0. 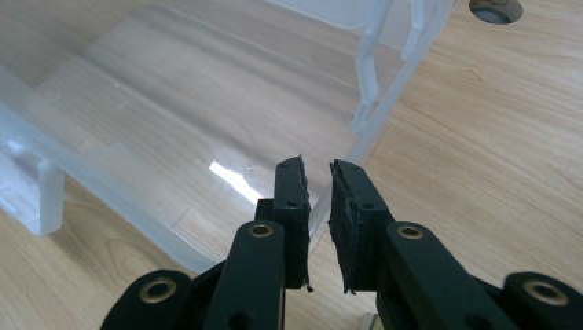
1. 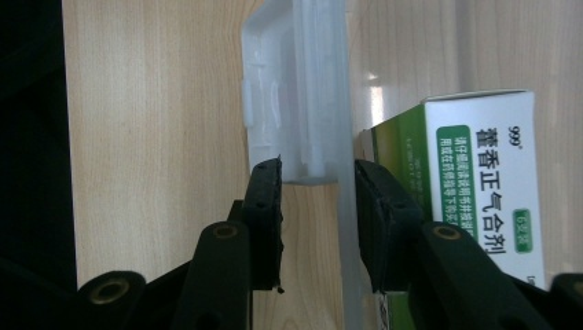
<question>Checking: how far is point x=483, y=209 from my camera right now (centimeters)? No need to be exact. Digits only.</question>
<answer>8</answer>
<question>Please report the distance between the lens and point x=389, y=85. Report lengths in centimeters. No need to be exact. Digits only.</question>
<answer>17</answer>
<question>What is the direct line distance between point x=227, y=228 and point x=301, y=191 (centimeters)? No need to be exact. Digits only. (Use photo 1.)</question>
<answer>11</answer>
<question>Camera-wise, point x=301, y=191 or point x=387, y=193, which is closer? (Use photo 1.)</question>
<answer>point x=387, y=193</answer>
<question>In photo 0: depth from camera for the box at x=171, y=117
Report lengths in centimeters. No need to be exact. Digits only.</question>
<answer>26</answer>
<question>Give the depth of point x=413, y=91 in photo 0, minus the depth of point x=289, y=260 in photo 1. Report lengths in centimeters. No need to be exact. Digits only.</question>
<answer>8</answer>
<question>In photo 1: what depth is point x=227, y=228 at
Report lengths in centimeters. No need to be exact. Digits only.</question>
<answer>7</answer>
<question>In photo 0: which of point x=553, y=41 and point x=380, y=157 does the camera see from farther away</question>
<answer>point x=553, y=41</answer>
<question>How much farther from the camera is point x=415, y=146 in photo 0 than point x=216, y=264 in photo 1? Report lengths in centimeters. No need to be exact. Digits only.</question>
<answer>17</answer>
